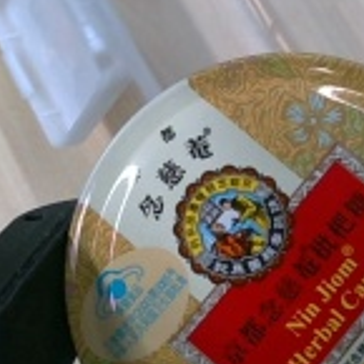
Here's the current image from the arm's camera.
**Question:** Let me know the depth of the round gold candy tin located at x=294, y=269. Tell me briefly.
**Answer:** That's 7.1 cm.

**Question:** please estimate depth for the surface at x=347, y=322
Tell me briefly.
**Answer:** About 6.9 cm.

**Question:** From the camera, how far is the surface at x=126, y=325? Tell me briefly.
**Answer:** About 7.2 cm from the camera.

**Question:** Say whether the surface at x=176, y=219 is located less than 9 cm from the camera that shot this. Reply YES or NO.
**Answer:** YES

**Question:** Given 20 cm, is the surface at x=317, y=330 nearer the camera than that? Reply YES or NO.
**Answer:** YES

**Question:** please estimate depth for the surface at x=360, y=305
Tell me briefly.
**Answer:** It's 6.9 cm away.

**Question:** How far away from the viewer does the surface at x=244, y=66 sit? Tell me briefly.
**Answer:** Estimated at 7.5 cm.

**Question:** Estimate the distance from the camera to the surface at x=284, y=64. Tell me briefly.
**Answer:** Looks like 7.4 cm.

